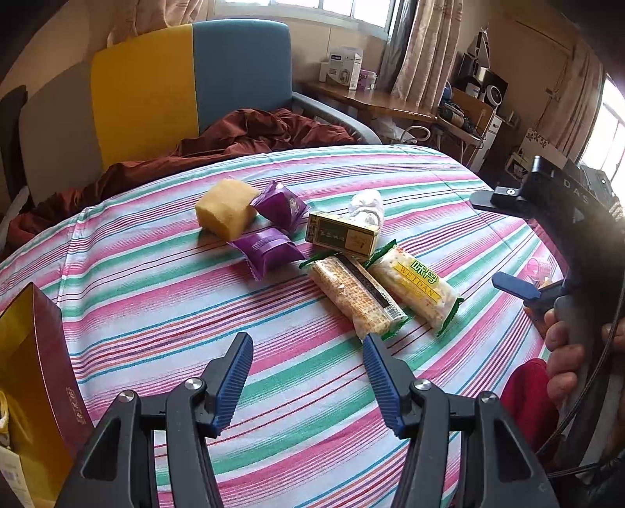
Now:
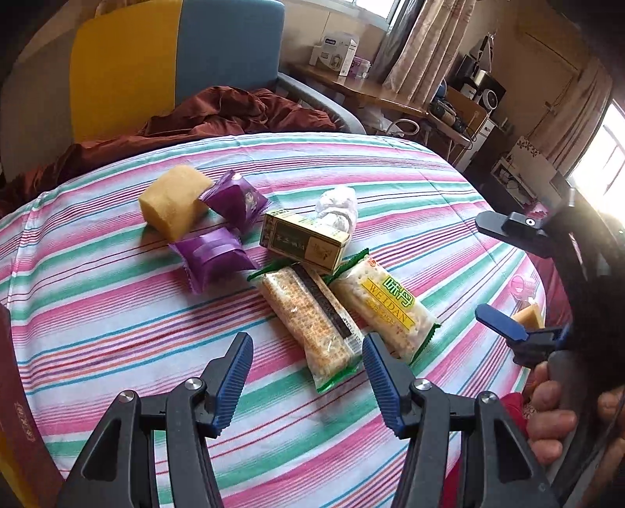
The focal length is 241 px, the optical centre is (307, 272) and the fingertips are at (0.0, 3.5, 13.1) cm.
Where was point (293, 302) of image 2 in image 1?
[340, 281]
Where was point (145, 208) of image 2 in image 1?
[201, 214]
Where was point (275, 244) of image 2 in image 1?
[319, 238]
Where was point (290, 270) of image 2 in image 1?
[334, 258]
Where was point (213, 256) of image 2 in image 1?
[270, 248]
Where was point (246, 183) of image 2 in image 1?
[288, 191]
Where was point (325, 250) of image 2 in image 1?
[362, 239]
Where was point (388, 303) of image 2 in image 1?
[417, 281]
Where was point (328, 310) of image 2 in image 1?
[368, 287]
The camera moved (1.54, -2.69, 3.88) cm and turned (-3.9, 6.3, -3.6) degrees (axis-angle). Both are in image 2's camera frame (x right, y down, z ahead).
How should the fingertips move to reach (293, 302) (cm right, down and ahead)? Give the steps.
Same point in image 1: (340, 281)
Lens distortion: small
Corrected for the turn = (340, 281) rotated by (3.9, -6.3, 3.6) degrees = (313, 266)
Shift in y = 266 - 302 = -36 px
Pixels from centre = 266 - 272 = -6 px
Depth = (focal length · move down - pixels from centre · move ahead) / shift = (241 · (-2.69) - (-6) · 3.88) / (-36) = (-648.29 - (-23.28)) / (-36) = -625.01 / (-36) = 17.4 cm
Right of the camera = (x - centre x) · depth / focal length = (293 - 307) · 17.4 / 241 = -1.0 cm
Down from the camera = (y - centre y) · depth / focal length = (302 - 272) · 17.4 / 241 = 2.2 cm
Offset = (right, down, depth) - fingertips = (-1.0, 2.2, 17.4) - (0.0, 3.5, 13.1) = (-1.0, -1.3, 4.3) cm
Between the fingers? no
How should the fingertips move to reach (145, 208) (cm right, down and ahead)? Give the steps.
Same point in image 1: (201, 214)
Lens distortion: too large to triangulate
Estimated depth ≈ 17.9 cm
Right of the camera ≈ -14.9 cm
Down from the camera ≈ -5.9 cm
Offset = (right, down, depth) - fingertips = (-14.9, -5.9, 17.9) - (0.0, 3.5, 13.1) = (-14.9, -9.4, 4.8) cm
Between the fingers? no
